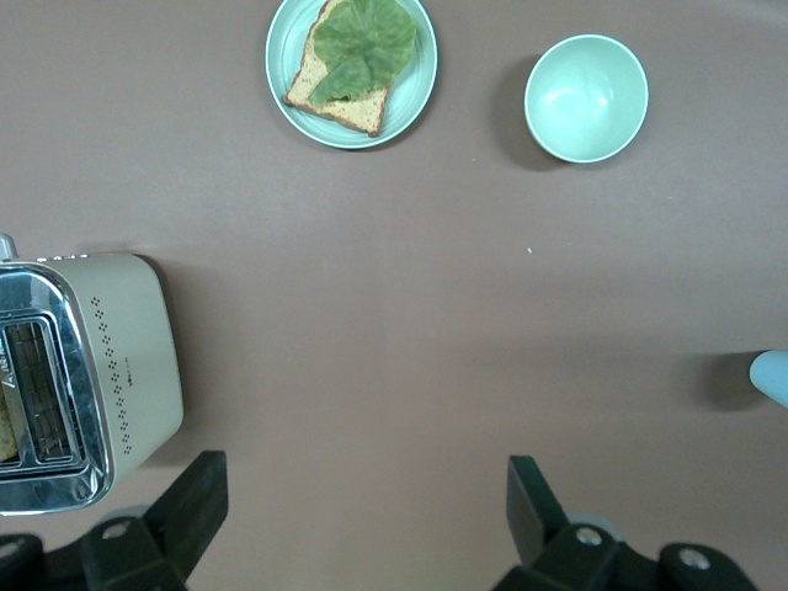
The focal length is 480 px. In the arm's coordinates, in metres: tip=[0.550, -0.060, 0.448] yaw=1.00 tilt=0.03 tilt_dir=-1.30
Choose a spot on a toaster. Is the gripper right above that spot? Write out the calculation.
Toaster: pixel (91, 400)
Spot straight below the gripper: (397, 309)
Error right in the picture ≈ -0.293 m
Error up in the picture ≈ -0.060 m
Picture right, in the arm's axes = (cos(yaw), sin(yaw)) = (cos(1.00), sin(1.00)) = (0.540, 0.841)
Picture up, in the arm's axes = (-sin(yaw), cos(yaw)) = (-0.841, 0.540)
Move = error right × picture right + error up × picture up = -0.293 × (0.540, 0.841) + (-0.060) × (-0.841, 0.540) = (-0.108, -0.279) m
Goal = tip + move = (0.550, -0.060) + (-0.108, -0.279) = (0.442, -0.339) m
Distance to move = √((-0.108)² + (-0.279)²) = 0.299 m
Lined up (within 0.02 m)? 0.299 ≥ 0.02, so no
